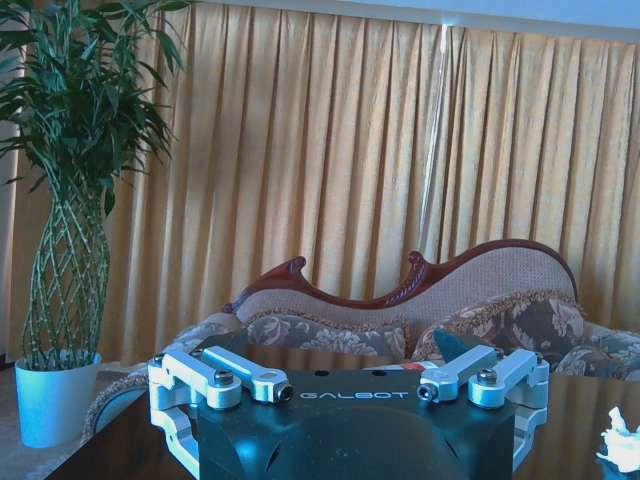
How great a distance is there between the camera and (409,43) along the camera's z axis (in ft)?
7.791

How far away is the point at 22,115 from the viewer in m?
1.639

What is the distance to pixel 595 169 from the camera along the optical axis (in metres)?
2.429

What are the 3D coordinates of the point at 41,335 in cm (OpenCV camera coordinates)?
(-124.6, 40.3, 173.7)

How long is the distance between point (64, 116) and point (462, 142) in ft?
6.855

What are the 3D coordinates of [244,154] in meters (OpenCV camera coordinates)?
(-0.471, -0.552, 2.404)

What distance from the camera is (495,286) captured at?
71.11 inches

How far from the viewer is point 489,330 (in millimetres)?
1618

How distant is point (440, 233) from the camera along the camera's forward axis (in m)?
2.418

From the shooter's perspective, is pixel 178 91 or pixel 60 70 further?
pixel 178 91

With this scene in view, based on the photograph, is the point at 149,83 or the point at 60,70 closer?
the point at 60,70

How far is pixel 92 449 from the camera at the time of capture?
0.373m

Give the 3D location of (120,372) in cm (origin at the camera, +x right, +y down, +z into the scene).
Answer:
(-122.5, 77.8, 238.4)

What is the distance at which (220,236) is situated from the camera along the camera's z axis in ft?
7.986

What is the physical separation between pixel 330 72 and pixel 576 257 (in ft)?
6.235

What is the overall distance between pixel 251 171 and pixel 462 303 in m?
1.427

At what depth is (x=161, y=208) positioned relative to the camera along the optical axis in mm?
2405

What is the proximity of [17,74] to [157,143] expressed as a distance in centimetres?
83.9

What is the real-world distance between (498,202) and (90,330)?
234.6 cm

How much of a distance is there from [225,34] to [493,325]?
2193mm

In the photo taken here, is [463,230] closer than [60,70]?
No
